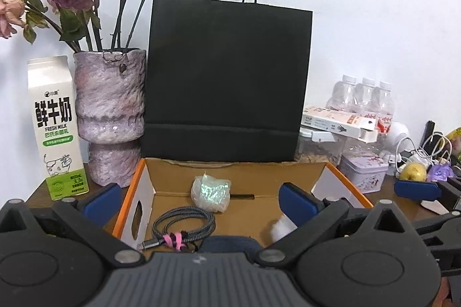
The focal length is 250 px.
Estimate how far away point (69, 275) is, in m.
0.046
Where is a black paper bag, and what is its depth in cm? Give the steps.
Pixel: (228, 82)
Opposite edges: (146, 75), (306, 88)
Apparent span = sqrt((306 - 146)^2 + (88 - 75)^2) = 161 px
True span: about 25.0 cm
Depth = focal length * true span / apparent span = 250 * 25.0 / 161 = 38.8 cm
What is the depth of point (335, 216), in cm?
7.9
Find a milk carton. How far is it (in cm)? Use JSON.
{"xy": [55, 129], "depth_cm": 33.1}
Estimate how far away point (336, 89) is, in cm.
48.8
